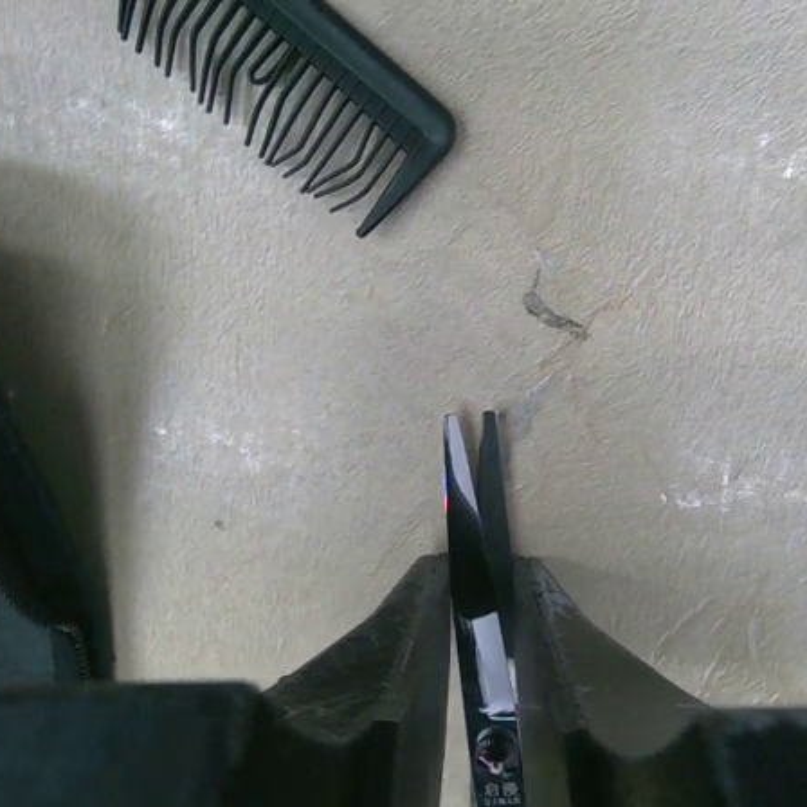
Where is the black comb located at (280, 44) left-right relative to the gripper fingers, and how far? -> I need to move sideways to line up with the black comb located at (280, 44), and the move is 0.032 metres left.
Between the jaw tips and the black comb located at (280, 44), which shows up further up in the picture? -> In the picture, the black comb located at (280, 44) appears further up.
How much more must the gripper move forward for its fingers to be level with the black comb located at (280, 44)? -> Ignoring sideways offset, the black comb located at (280, 44) is ahead of the fingertips along the approach axis by 0.048 metres.
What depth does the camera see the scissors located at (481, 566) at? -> Along the camera's viewing axis, the scissors located at (481, 566) are 0.147 metres out.
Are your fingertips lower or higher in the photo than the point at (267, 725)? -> In the photo, the fingertips appear higher than the point at (267, 725).
